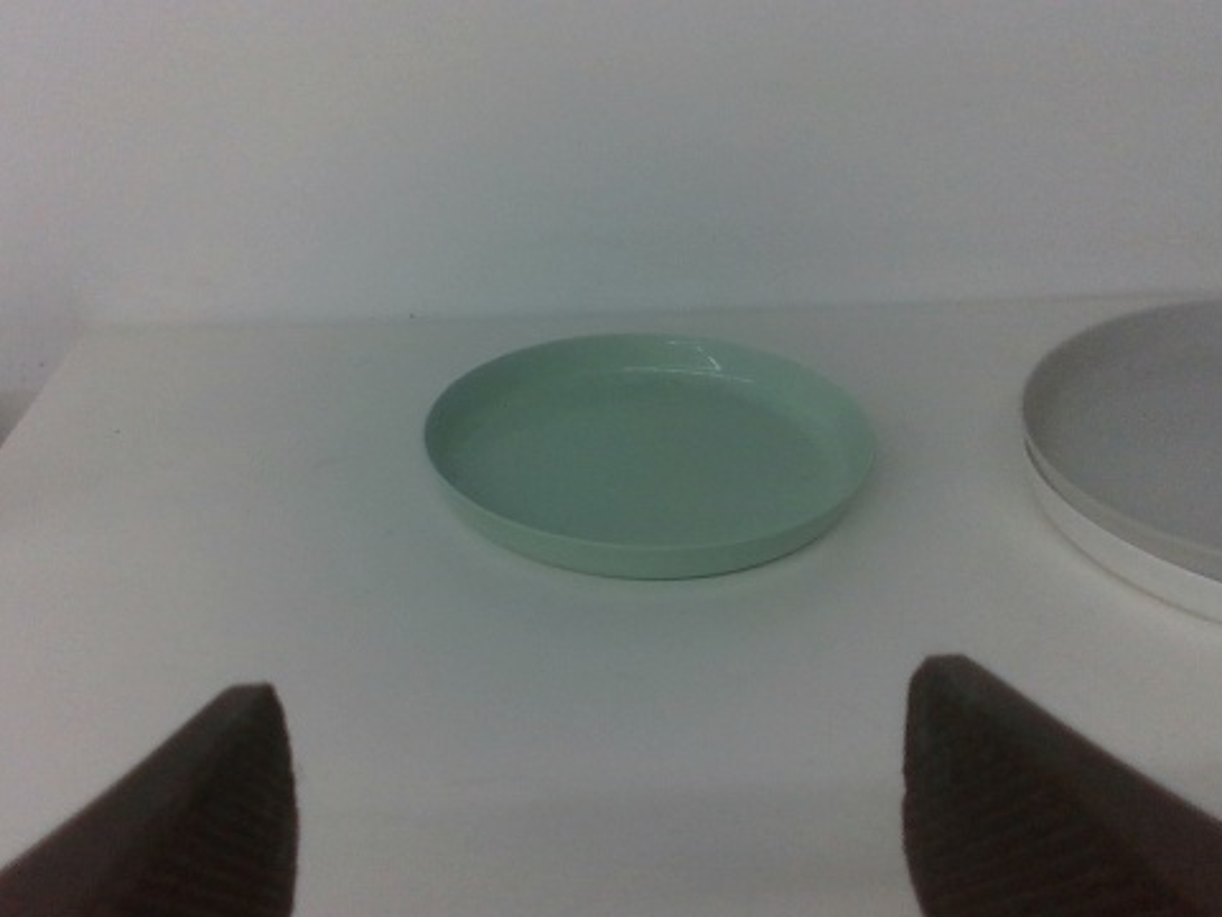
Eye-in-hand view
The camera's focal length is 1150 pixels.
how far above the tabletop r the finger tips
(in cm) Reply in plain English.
The tips are 15.3 cm up.
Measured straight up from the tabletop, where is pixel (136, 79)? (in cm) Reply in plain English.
It's 12.8 cm up.
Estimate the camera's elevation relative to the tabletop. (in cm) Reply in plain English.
The camera is at 23.5 cm.
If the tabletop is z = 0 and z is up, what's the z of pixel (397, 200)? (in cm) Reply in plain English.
It's 6.6 cm up.
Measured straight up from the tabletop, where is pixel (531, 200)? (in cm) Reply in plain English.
Its height is 6.4 cm.
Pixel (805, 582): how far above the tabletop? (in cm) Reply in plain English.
It's 0.0 cm up.
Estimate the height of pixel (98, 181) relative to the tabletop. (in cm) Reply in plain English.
Its height is 7.9 cm.
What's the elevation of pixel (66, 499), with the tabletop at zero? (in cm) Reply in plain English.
It's 0.0 cm up.
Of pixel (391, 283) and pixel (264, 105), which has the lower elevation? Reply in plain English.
It's pixel (391, 283).
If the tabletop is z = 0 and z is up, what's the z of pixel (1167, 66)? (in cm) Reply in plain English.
Its height is 12.5 cm.
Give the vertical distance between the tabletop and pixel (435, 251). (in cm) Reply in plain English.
It's 3.8 cm up.
